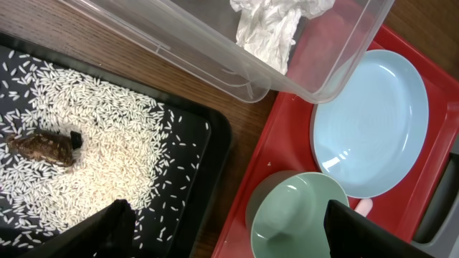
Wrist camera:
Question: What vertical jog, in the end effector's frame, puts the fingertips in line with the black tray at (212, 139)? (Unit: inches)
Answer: down by 1.7

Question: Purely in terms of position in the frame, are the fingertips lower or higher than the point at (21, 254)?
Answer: higher

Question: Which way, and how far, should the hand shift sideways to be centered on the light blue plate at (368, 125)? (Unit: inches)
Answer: right by 7.2

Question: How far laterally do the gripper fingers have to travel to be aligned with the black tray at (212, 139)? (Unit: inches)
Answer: left by 0.7

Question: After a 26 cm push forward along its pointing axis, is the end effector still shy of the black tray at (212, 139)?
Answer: no

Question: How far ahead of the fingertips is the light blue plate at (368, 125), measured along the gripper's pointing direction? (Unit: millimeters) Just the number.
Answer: 205

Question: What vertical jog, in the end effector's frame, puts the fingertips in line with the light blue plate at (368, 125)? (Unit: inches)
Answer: down by 2.2

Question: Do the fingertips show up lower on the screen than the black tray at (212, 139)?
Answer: yes

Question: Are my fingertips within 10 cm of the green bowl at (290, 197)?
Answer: no

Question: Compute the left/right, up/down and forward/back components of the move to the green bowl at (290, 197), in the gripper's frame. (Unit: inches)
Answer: right by 2.9, down by 5.0, forward by 5.8

